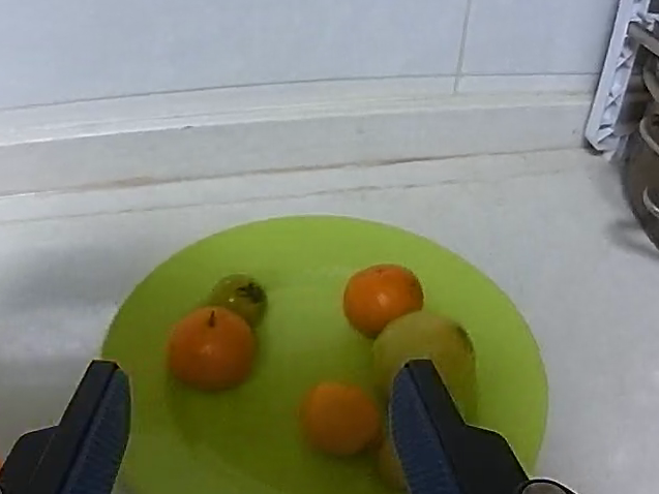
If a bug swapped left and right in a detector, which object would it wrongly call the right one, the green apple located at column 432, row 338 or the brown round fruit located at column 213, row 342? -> the brown round fruit
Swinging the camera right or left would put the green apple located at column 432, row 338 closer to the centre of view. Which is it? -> right
